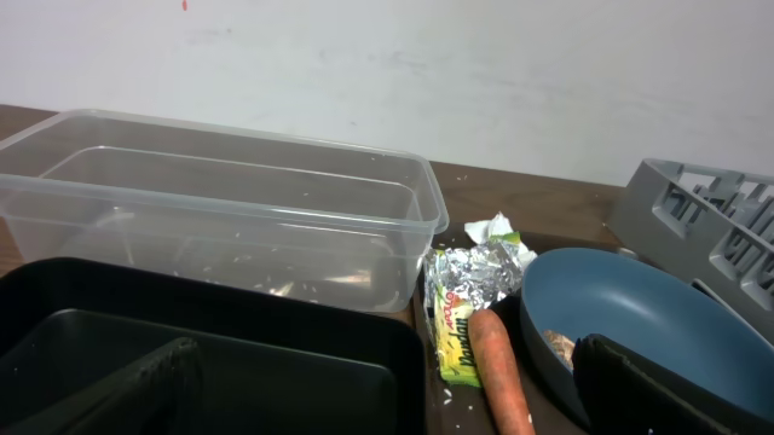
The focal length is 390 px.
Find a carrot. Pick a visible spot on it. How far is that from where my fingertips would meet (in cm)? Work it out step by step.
Where the fingertips would meet: pixel (385, 357), depth ≈ 9.5 cm
Carrot: pixel (490, 342), depth ≈ 29.2 cm
Ahead = object depth − fingertip depth = 29.2 − 9.5 = 19.7 cm
Right of the fingertips ≈ 7.6 cm
Down from the fingertips ≈ 5.9 cm
Total distance = √(ahead² + right² + down²) = √(19.7² + 7.6² + 5.9²) = 21.9 cm
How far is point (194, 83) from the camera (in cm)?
55.0
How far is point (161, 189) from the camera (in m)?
0.381
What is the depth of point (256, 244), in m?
0.280
